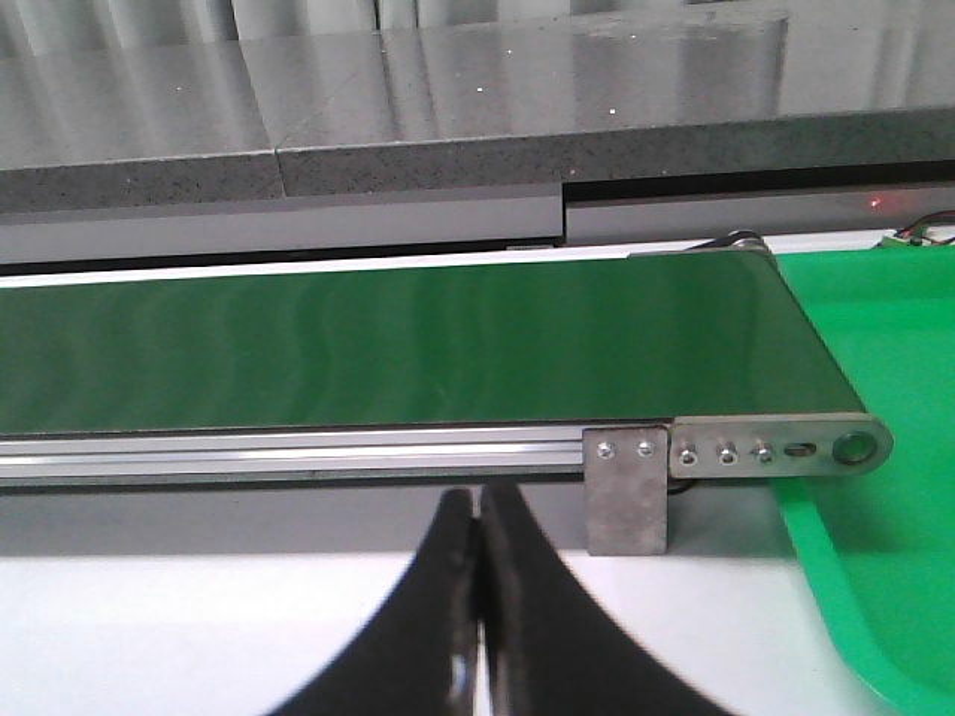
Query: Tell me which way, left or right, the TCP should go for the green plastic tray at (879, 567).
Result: Right
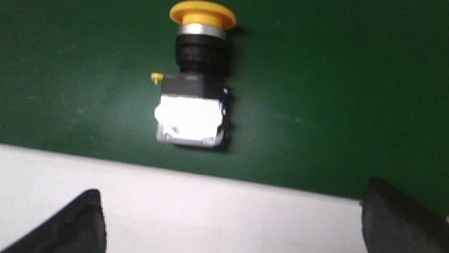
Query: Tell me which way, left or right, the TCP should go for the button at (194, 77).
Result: Left
